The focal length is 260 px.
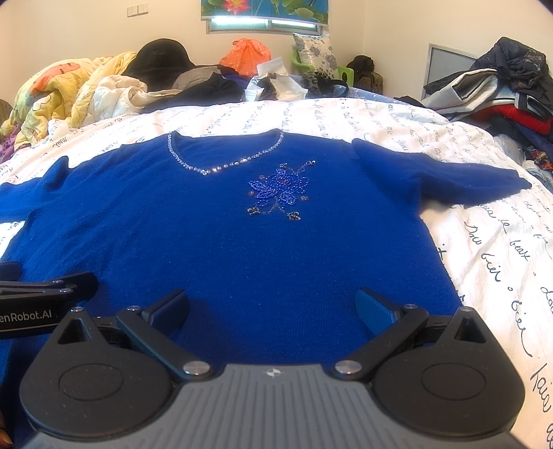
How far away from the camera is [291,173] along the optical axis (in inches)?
10.94

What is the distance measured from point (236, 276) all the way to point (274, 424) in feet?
0.41

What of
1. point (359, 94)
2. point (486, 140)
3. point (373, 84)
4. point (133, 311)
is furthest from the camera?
point (373, 84)

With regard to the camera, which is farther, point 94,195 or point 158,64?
point 158,64

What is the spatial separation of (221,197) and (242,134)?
20.7cm

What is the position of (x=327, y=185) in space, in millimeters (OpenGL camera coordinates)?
(55, 46, -256)

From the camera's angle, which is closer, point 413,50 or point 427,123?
point 427,123

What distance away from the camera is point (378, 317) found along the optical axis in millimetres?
101

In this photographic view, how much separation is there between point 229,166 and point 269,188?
70mm

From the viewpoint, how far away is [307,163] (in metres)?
0.30

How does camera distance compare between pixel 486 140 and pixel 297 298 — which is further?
pixel 486 140

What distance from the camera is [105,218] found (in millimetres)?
211

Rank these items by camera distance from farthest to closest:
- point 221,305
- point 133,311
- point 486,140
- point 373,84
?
1. point 373,84
2. point 486,140
3. point 221,305
4. point 133,311

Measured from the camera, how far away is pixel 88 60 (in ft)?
2.19

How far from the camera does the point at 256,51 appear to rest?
1.26 metres

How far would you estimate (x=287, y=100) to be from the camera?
2.324 ft

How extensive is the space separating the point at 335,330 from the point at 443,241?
0.14m

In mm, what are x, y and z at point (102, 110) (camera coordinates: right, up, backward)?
(-534, 379, -615)

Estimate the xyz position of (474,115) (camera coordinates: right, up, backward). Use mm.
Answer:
(1156, 664, -1039)

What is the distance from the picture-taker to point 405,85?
1.99 m

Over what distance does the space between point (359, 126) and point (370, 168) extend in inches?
9.15

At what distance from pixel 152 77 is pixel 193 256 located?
0.90 m

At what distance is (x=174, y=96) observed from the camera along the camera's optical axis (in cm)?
66.2
